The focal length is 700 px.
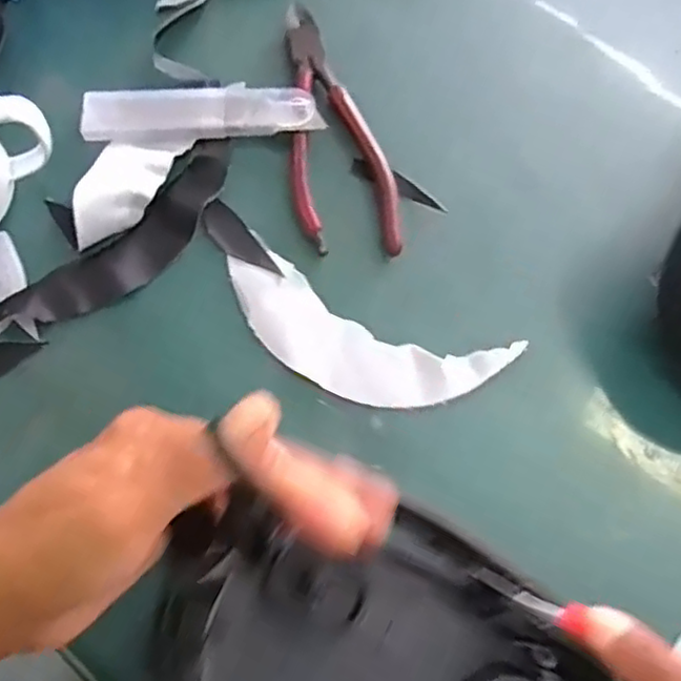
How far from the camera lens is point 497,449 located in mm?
352

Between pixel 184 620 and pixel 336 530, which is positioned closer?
pixel 336 530

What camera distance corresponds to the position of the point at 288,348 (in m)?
0.356

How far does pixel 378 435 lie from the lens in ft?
1.151

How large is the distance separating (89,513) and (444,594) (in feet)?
0.544

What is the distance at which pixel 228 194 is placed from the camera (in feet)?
1.238

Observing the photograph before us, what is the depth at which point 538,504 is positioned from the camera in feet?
1.139

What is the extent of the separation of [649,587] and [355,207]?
23.3 cm

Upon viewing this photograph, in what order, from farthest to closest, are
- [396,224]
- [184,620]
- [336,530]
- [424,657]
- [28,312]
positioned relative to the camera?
[396,224], [28,312], [424,657], [184,620], [336,530]

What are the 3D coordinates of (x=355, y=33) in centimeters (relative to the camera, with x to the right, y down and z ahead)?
(0.6, -17.7, 41.4)

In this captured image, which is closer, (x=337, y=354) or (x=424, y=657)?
(x=424, y=657)

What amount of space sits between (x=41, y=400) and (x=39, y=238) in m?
0.103

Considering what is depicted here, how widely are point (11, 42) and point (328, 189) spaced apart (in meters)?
0.210

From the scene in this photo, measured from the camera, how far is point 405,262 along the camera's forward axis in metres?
0.379

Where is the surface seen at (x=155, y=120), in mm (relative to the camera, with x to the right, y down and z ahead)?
(-103, -121, 375)

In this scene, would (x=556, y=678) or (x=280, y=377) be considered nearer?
(x=556, y=678)

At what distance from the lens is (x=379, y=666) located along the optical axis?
0.287 metres

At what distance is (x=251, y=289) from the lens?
36.3 cm

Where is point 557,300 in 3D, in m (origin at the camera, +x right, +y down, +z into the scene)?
(0.107, -0.020, 0.377)

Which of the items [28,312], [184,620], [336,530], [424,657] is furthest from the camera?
[28,312]

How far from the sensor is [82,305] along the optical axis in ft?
1.152

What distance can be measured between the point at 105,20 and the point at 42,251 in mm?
152

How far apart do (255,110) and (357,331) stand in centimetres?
13.3
